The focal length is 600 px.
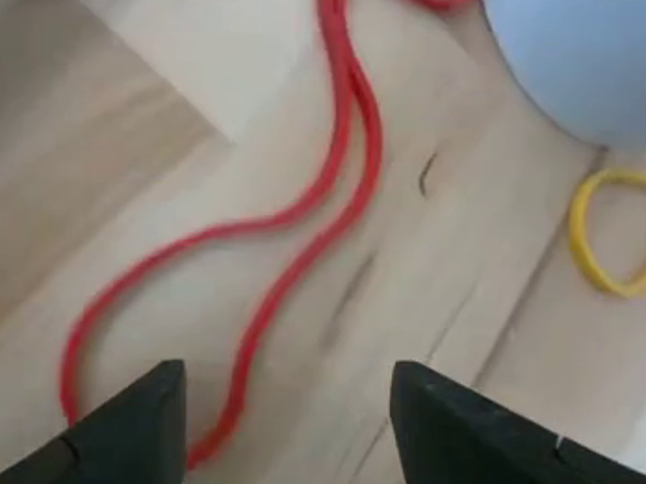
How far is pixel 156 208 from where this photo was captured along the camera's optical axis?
0.107m

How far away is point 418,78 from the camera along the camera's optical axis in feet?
0.451

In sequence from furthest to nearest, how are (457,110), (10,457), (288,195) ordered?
(457,110)
(288,195)
(10,457)

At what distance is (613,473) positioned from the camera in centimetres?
6.9

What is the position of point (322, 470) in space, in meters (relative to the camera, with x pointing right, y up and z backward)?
(0.000, -0.047, -0.122)

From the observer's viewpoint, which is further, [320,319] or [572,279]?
[572,279]

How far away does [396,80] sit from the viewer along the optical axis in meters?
0.134

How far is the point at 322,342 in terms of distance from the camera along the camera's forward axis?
0.403ft

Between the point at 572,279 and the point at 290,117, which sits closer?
the point at 290,117

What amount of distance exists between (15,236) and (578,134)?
0.133m

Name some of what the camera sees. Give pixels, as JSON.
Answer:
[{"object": "red band", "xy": [251, 260]}]

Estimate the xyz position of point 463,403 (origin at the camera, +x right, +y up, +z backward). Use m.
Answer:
(0.020, -0.023, -0.088)

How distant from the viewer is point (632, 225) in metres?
0.171

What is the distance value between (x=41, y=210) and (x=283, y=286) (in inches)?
1.87

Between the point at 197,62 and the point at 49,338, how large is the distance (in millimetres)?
57

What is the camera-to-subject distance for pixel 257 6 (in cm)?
11.8

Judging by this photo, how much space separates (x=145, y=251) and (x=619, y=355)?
128 mm

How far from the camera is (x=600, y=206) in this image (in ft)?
0.542
